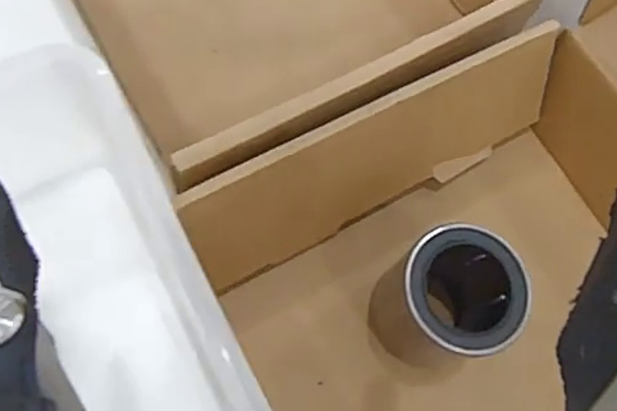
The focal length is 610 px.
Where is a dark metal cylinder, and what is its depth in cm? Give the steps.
Pixel: (417, 328)
Endpoints: (405, 256), (499, 350)
Size in the image = sqrt((499 - 405)**2 + (350 - 256)**2) = 133 px
Actual size ~ 4.9 cm
Distance from the camera = focal length * actual size / size in the image = 610 * 4.9 / 133 = 22.5 cm
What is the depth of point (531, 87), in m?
0.306
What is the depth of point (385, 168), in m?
0.290
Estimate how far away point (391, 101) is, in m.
0.263
